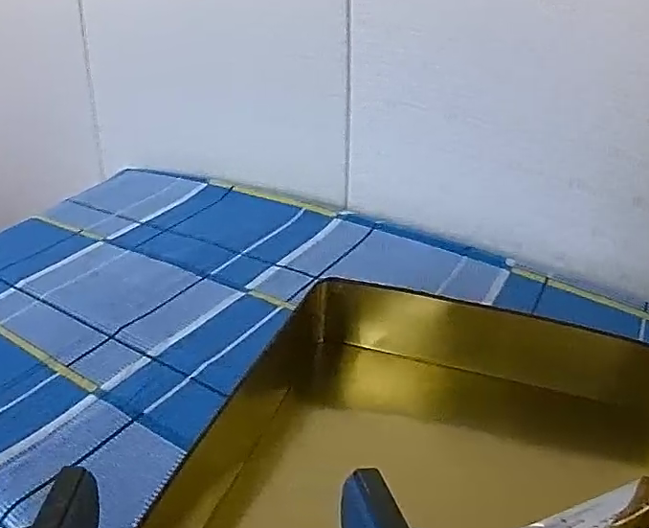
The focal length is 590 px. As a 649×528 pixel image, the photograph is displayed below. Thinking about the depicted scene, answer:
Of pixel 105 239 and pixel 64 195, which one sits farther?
pixel 64 195

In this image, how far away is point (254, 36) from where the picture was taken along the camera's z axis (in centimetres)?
58.8

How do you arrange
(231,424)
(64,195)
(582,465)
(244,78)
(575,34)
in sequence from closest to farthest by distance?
(231,424) → (582,465) → (575,34) → (244,78) → (64,195)

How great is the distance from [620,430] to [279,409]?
0.222 meters

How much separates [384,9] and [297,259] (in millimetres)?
248

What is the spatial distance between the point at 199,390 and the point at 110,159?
520 mm

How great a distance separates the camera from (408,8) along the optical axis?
1.645 feet

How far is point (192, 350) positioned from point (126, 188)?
0.337 meters

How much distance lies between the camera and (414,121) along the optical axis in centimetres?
54.6

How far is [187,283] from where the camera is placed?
470 mm

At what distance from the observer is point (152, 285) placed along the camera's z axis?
1.526 ft

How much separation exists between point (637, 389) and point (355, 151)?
0.359 metres

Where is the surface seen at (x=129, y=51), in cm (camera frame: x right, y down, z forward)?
(-23.3, -27.2, 67.5)

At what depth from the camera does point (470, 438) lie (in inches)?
12.97

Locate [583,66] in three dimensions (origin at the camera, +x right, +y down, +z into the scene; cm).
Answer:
(22.4, -16.8, 44.7)

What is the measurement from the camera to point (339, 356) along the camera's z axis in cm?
39.2

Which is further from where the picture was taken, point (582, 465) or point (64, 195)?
point (64, 195)

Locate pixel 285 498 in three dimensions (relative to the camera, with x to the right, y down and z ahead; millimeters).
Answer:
(-17, 119, 283)

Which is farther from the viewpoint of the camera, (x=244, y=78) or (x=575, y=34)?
(x=244, y=78)

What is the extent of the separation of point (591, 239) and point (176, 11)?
1.633 feet

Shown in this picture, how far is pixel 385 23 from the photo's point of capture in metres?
0.518

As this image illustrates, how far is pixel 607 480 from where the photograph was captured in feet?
0.984

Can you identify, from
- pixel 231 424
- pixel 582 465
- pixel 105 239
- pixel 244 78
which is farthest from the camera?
pixel 244 78
